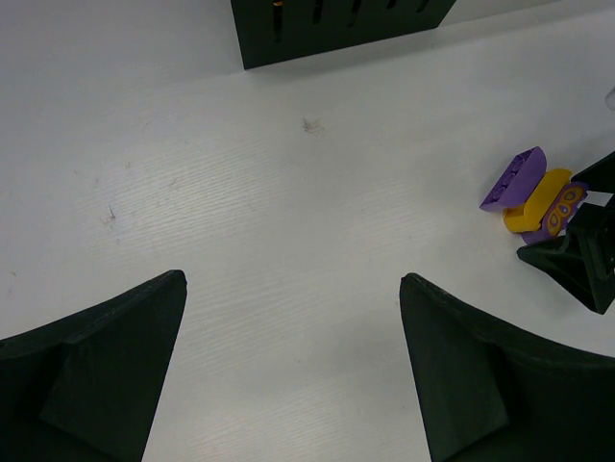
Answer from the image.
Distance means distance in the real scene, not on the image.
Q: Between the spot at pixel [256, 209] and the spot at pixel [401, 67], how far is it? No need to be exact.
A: 19 cm
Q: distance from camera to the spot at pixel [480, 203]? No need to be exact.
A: 35 cm
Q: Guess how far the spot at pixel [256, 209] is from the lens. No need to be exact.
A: 34 cm
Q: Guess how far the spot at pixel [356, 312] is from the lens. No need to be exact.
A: 34 cm
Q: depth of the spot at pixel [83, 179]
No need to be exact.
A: 33 cm
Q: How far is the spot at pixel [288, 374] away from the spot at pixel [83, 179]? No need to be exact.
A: 25 cm
